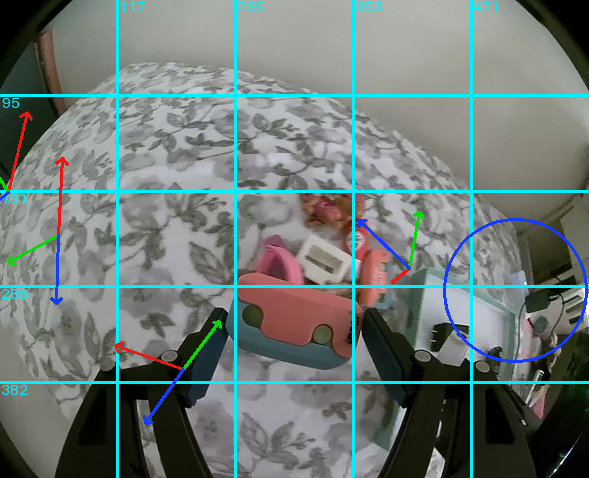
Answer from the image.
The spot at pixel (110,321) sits 17 cm from the camera.
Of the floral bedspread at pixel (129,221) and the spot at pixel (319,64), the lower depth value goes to the floral bedspread at pixel (129,221).
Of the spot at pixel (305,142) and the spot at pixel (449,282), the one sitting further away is the spot at pixel (305,142).
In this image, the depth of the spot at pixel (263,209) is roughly 26 cm.
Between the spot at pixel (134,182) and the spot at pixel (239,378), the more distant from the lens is the spot at pixel (134,182).
